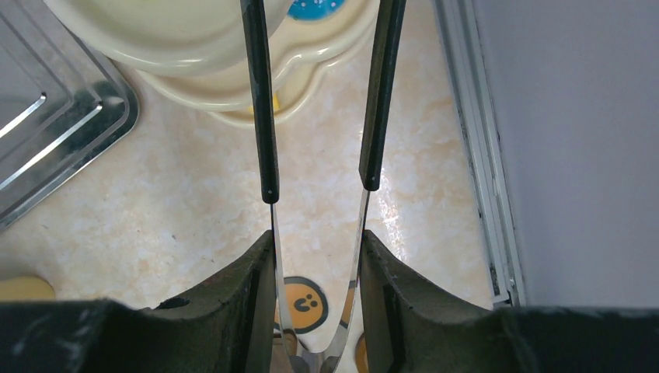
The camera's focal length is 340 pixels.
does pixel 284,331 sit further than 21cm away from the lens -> Yes.
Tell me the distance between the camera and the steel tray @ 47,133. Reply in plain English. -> In this image, the depth of the steel tray @ 47,133 is roughly 38.9cm.
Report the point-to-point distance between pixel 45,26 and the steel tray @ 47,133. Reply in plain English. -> The estimated distance from the steel tray @ 47,133 to pixel 45,26 is 11.8cm.
